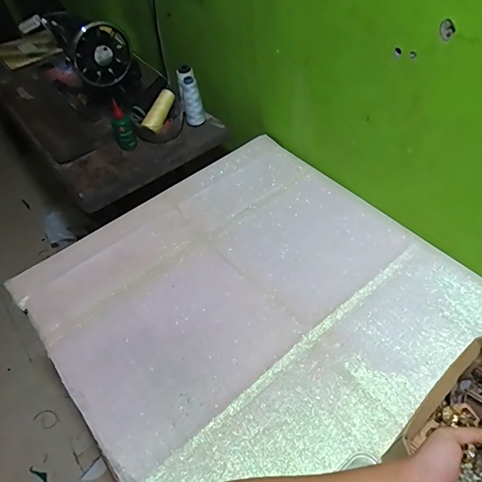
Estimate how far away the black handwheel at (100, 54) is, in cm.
92.2
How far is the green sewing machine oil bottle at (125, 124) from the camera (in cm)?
91.7
